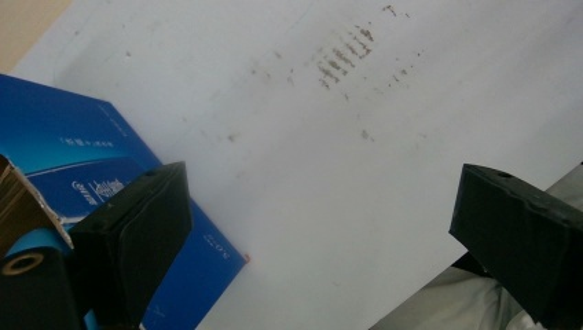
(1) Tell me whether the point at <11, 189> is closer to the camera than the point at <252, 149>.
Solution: yes
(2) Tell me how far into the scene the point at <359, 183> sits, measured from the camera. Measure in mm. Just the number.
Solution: 316
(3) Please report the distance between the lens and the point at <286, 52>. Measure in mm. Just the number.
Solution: 319
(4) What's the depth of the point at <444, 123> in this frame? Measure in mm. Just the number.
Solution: 304
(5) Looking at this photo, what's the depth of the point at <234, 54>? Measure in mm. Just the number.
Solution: 325
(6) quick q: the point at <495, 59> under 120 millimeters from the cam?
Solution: no
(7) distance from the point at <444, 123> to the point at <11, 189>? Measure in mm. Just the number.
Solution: 361
